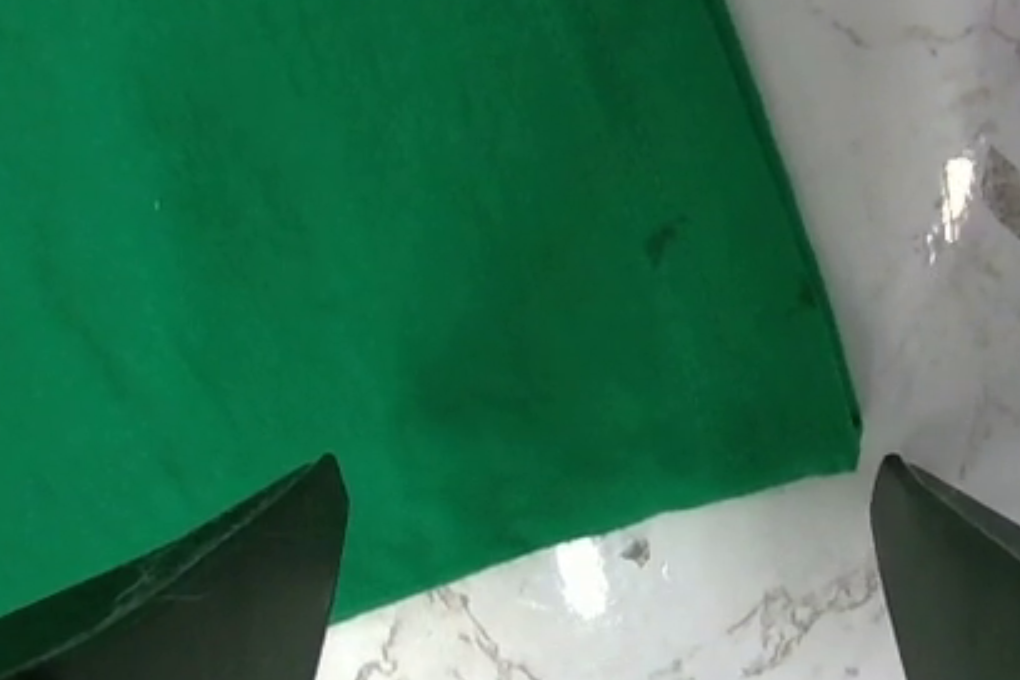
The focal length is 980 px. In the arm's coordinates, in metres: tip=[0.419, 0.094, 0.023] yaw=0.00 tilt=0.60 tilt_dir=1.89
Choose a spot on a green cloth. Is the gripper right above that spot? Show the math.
Green cloth: at (288, 111)
Where the gripper would land: (617, 469)
Error right in the image ≈ -0.050 m
Error up in the image ≈ 0.056 m
Image right, in the arm's axes = (cos(yaw), sin(yaw)) = (cos(0.00), sin(0.00)) = (1.000, 0.000)
Image up, in the arm's axes = (-sin(yaw), cos(yaw)) = (0.000, 1.000)
Move = error right × image right + error up × image up = -0.050 × (1.000, 0.000) + 0.056 × (0.000, 1.000) = (-0.050, 0.056) m
New position = tip + move = (0.419, 0.094) + (-0.050, 0.056) = (0.369, 0.150) m
Distance to move = √((-0.050)² + 0.056²) = 0.075 m
Lined up (within 0.02 m)? 0.075 ≥ 0.02, so no
